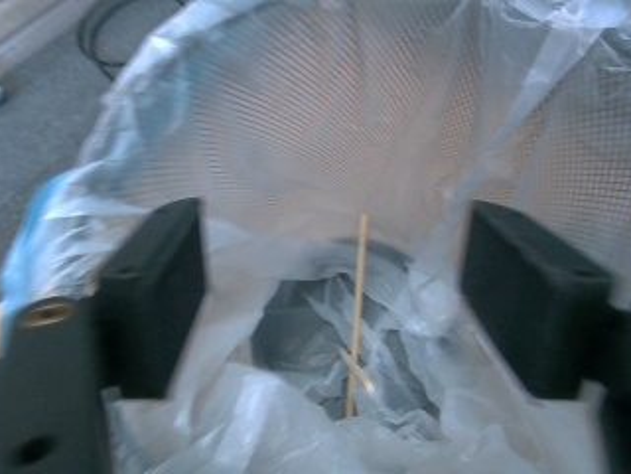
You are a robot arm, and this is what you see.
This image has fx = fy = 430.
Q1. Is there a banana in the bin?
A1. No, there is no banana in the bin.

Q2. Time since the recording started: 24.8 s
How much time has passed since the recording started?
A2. 24.8 seconds

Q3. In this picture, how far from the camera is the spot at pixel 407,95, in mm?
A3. 241mm

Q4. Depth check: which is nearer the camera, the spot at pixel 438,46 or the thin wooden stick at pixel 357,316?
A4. The spot at pixel 438,46

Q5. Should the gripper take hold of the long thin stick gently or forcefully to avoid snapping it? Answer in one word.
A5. Gently

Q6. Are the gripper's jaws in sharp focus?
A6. The gripper's jaws look blurry rather than sharp.

